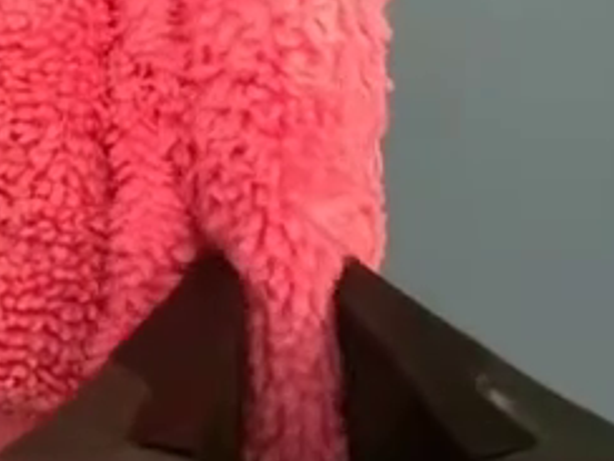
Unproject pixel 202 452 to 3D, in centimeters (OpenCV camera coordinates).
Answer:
(-0.8, 1.6, 6.1)

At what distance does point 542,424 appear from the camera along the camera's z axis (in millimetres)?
67

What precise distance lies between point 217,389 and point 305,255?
0.100 ft

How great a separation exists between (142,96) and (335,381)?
0.168ft

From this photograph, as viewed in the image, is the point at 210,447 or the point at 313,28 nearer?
the point at 210,447

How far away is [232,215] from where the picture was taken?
10.1 cm

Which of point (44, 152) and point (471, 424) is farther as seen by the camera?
point (44, 152)

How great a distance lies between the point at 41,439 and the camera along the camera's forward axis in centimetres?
6.1

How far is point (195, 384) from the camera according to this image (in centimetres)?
7.1

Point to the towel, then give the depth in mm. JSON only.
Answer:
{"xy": [280, 263], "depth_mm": 97}

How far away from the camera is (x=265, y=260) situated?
0.097m

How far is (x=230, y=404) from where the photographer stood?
76mm

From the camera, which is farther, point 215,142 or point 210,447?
point 215,142

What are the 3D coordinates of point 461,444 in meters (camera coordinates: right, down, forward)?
(0.011, 0.016, 0.065)

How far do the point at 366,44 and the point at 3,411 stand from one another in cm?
7.2

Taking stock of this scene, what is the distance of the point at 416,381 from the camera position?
7.4 cm

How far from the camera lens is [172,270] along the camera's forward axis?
107 millimetres

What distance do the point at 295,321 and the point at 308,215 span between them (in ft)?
0.043
